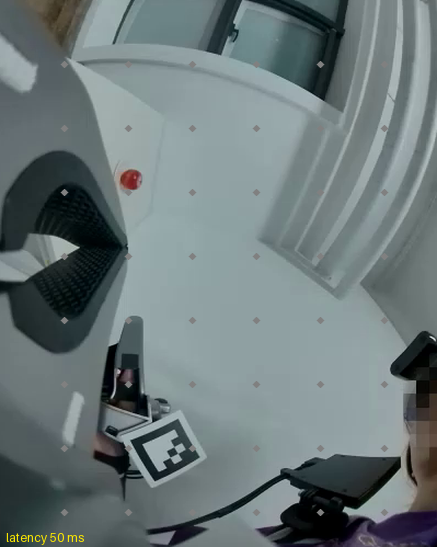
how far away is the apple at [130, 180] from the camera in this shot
48.8 cm
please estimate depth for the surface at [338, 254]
99.1 cm
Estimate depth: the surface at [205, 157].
82.6 cm
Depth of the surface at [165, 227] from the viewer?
96.1 cm
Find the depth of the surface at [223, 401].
39.5 cm
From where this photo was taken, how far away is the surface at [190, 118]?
67.5 cm
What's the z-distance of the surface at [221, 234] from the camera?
114.0 cm
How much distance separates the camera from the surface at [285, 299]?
80.0 cm
